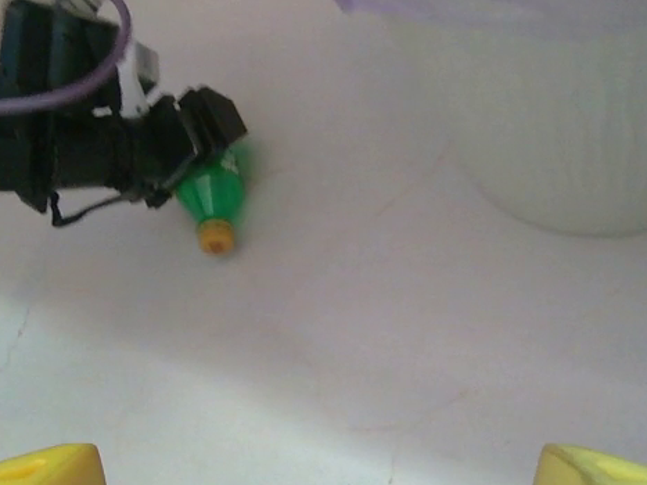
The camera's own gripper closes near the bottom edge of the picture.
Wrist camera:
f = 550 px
move to the bin near (592, 139) in tool frame ... 130 mm right / 15 mm up / 192 mm forward
the green bottle near (211, 200) lateral offset from jaws ... 94 mm left
camera depth of the green bottle near (211, 200) ... 481 mm
